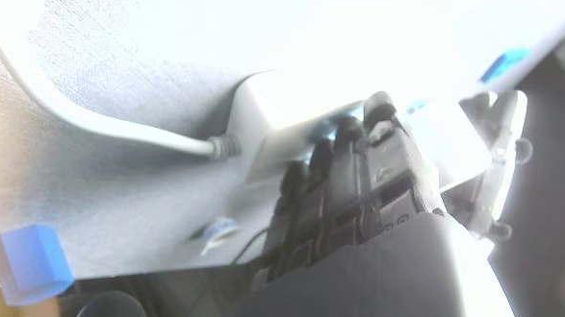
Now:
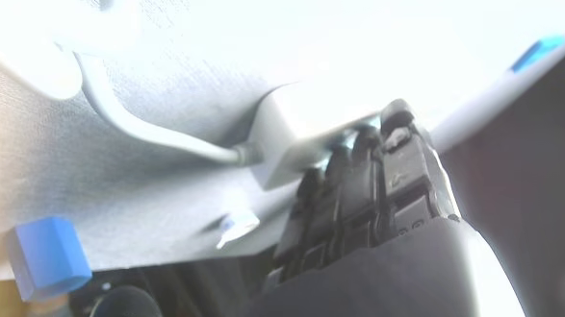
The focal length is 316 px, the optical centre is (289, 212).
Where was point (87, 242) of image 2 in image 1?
[70, 250]
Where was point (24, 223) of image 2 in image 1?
[9, 230]
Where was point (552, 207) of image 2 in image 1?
[531, 211]
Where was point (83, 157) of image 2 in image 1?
[63, 167]
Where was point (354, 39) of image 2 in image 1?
[315, 57]
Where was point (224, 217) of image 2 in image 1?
[208, 225]
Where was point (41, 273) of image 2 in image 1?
[25, 277]
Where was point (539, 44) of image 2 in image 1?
[504, 57]
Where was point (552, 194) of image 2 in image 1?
[530, 198]
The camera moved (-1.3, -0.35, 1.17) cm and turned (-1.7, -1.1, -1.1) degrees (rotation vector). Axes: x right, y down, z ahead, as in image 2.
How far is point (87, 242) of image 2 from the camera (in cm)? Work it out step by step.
In image 1: (70, 250)
Lens distortion: small
With the camera's turn undone = (70, 250) rotated by (1.7, 1.1, 1.1) degrees = (79, 236)
Shift in x = 79 − 87 = -8 px, too small to triangulate
Depth by eye ≈ 21.4 cm
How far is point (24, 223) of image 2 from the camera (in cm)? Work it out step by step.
In image 1: (9, 230)
Lens distortion: small
With the camera's turn undone = (9, 230) rotated by (1.7, 1.1, 1.1) degrees = (20, 215)
Shift in y = 215 − 223 = -8 px, too small to triangulate
Depth by eye ≈ 15.4 cm
